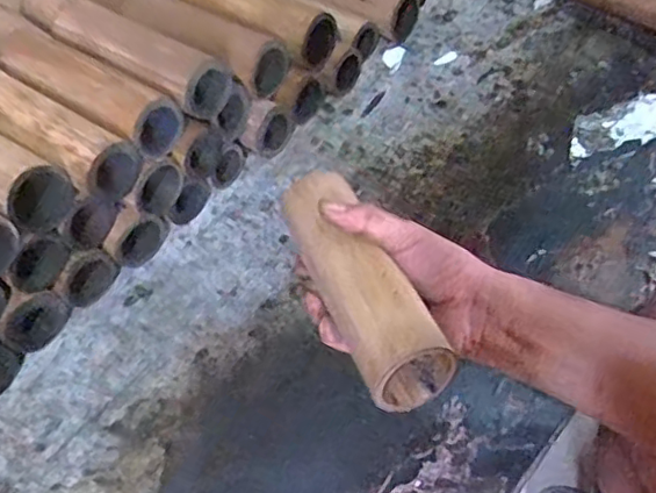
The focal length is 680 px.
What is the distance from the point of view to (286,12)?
66.6 centimetres

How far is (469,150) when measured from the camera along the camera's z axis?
0.672 metres

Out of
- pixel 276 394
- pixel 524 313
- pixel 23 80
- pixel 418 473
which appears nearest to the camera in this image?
pixel 524 313

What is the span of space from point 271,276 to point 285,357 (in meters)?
0.085

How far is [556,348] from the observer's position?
1.356 ft

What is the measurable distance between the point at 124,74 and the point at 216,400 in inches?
10.97

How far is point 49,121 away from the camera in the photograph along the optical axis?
56.0cm

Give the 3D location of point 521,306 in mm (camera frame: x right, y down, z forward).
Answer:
(122, 38, 419)

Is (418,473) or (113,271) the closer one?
(418,473)

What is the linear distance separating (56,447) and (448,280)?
33.1 centimetres

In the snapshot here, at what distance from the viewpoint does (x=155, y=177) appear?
594mm

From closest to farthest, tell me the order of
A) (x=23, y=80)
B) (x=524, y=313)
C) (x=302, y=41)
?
(x=524, y=313) < (x=23, y=80) < (x=302, y=41)

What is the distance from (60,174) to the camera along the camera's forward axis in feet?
1.758

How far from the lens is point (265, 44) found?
2.155 feet

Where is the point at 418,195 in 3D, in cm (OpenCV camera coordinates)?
(8.6, -4.8, 64.2)

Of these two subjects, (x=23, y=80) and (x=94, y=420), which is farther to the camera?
(x=23, y=80)

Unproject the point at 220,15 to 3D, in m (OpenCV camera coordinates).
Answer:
(-0.105, -0.225, 0.685)

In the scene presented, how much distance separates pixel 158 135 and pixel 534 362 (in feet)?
1.160

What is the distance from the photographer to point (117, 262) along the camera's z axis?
0.621 meters

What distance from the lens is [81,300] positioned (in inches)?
23.95

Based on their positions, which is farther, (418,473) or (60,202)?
(60,202)

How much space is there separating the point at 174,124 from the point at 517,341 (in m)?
0.336

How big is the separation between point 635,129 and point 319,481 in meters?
0.461
